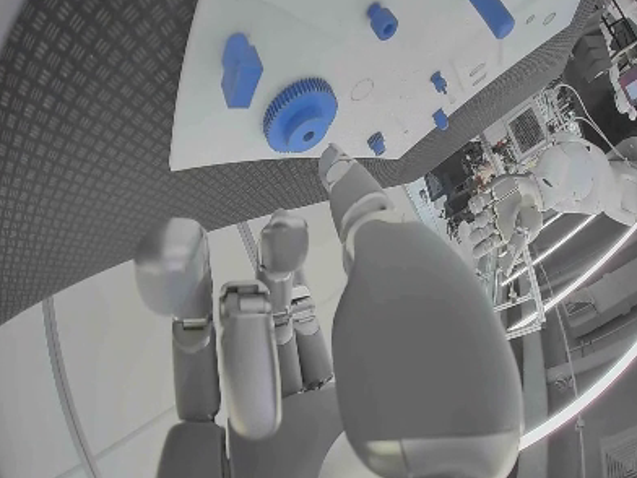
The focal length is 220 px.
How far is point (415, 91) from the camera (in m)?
0.221
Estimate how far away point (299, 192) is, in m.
0.338
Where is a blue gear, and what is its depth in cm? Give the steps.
Location: (299, 116)
Edges: (271, 146), (328, 88)
Span in pixels = sqrt((328 - 271)**2 + (146 - 88)**2) = 81 px
Physical span ~ 5.7 cm
Distance from the camera = focal length * physical span / span in pixels = 220 * 5.7 / 81 = 15.5 cm
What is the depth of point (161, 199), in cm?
15.8
